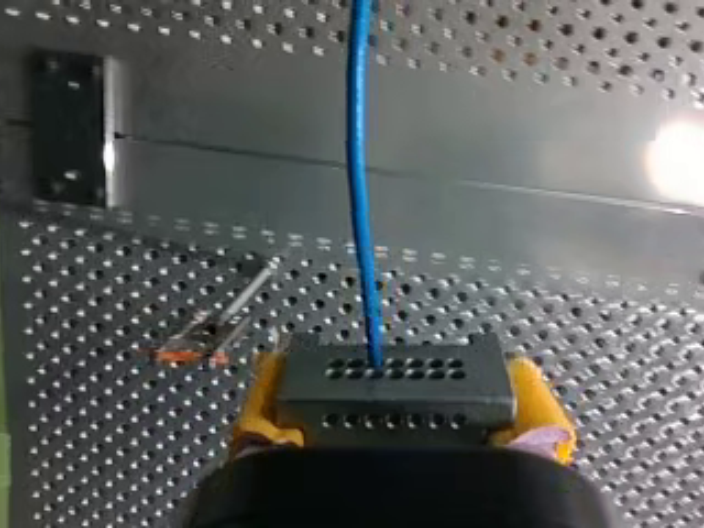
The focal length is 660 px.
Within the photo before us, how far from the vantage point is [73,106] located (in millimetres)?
452

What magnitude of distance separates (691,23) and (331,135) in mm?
233

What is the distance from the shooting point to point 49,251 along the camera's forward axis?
48.5 centimetres

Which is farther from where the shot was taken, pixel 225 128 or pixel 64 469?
pixel 64 469

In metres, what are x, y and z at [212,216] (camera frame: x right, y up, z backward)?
(-0.096, 0.033, -0.465)

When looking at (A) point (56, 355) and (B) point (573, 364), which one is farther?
(A) point (56, 355)

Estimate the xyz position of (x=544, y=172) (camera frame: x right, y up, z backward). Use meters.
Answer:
(0.127, 0.060, -0.432)

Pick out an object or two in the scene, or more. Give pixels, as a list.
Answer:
- grey connector (397, 377)

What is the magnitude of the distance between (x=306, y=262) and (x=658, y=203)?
0.788 feet

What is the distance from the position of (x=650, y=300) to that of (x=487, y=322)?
0.365 feet

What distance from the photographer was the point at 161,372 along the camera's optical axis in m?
0.501

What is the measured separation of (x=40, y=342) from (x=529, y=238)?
36.4 centimetres

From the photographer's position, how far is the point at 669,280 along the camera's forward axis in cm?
44.0

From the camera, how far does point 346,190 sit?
0.450m

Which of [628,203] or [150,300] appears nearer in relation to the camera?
[628,203]

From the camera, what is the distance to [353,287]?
0.467 metres

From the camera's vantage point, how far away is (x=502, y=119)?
0.427m

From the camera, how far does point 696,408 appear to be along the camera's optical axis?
1.514 feet
